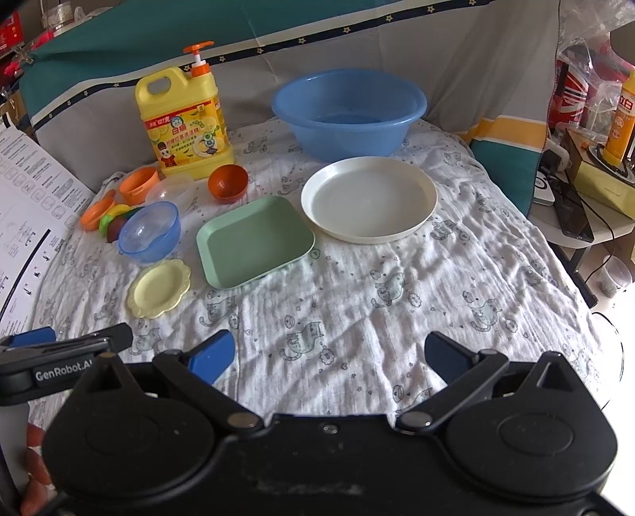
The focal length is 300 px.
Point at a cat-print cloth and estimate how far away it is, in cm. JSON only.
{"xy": [329, 332], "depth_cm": 28.5}
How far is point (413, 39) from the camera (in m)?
0.47
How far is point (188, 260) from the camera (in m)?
0.37
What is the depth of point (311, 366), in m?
0.26
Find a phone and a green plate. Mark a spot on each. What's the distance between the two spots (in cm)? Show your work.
Phone: pixel (570, 210), depth: about 42.5 cm
Green plate: pixel (263, 235), depth: about 38.9 cm
Offset in the image plane: about 56.1 cm
Depth offset = 42.5 - 38.9 = 3.6 cm
Straight-line distance = sqrt(offset in the image plane^2 + depth offset^2) = sqrt(56.1^2 + 3.6^2) = 56.2 cm
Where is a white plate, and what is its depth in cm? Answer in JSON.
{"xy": [360, 199], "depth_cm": 41.7}
